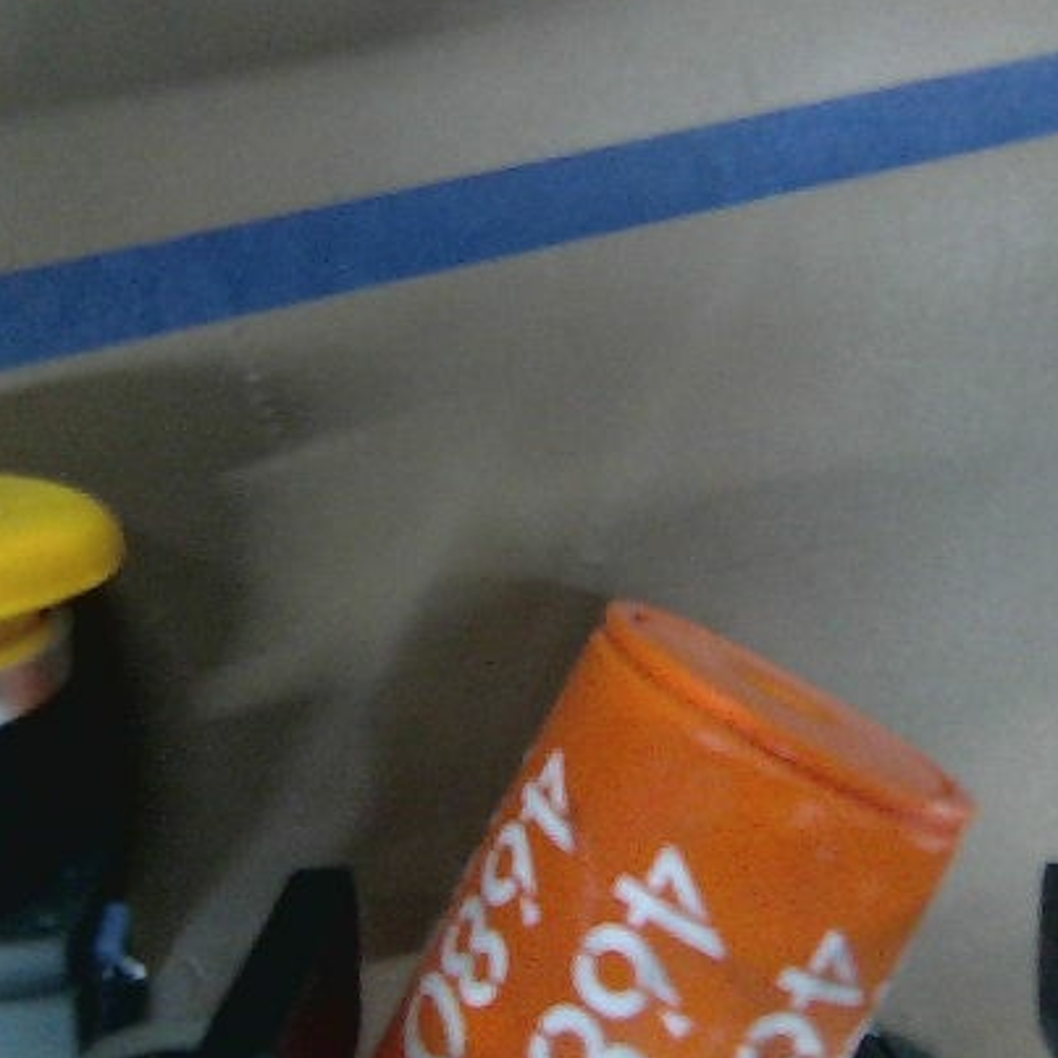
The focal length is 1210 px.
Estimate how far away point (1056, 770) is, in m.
0.18
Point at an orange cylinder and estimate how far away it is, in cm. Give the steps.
Location: (707, 865)
Opposite edges: (490, 830), (864, 1020)
Size in the image = √((864 − 490)² + (1020 − 830)²) = 419 px
Physical size ≈ 4.3 cm
Distance = focal length × physical size / size in the image = 1210 × 4.3 / 419 = 12.4 cm
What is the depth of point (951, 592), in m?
0.17
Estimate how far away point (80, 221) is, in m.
0.14
